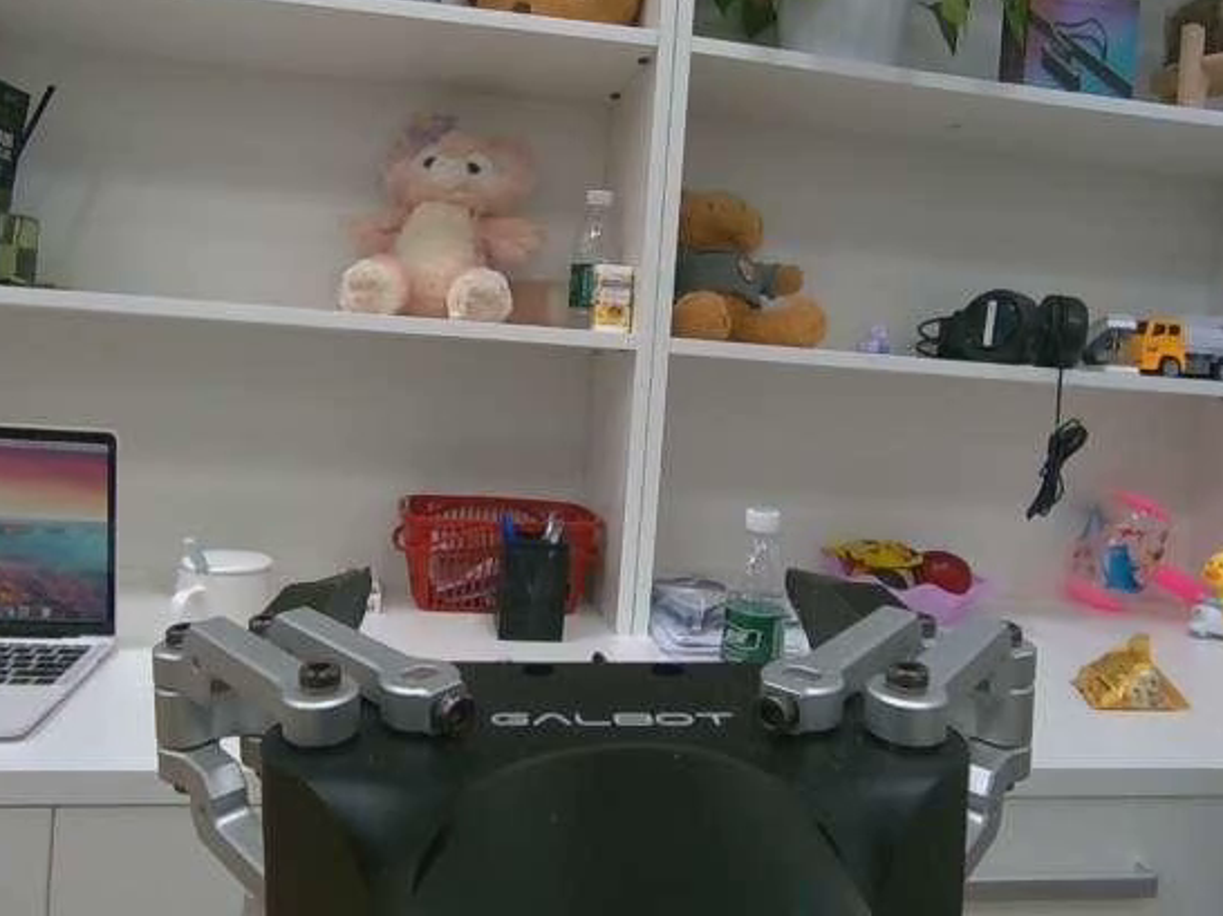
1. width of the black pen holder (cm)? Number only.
7.3
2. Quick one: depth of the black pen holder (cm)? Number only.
95.7
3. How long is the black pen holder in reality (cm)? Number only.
10.8
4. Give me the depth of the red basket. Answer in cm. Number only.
102.6
